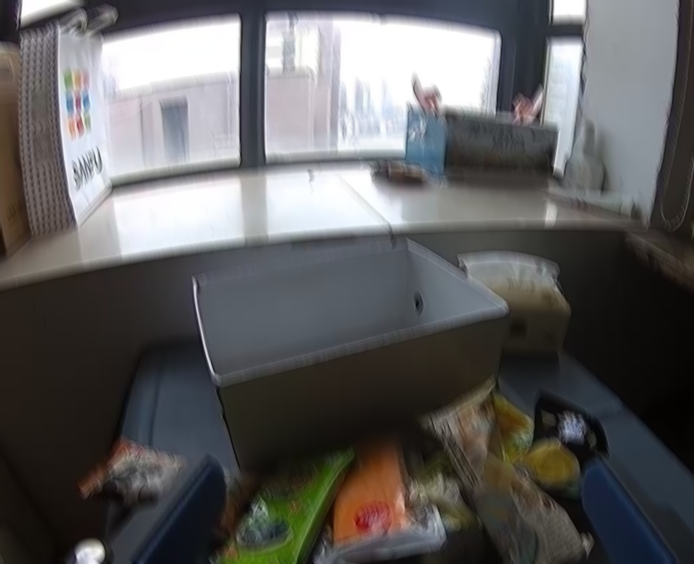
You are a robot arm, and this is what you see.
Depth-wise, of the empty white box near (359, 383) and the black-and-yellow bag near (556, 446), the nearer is the black-and-yellow bag.
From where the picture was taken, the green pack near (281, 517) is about 28.0 cm away.
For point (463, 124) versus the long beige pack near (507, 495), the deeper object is point (463, 124).
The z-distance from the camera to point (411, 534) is 23.8 cm.
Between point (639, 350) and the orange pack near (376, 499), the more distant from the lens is point (639, 350).
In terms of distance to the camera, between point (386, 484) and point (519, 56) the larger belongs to point (519, 56).
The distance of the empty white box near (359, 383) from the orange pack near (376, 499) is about 11.3 cm.
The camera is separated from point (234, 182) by 93.6 cm.
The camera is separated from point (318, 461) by 33.1 cm.
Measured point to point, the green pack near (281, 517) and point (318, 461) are 6.2 cm apart.
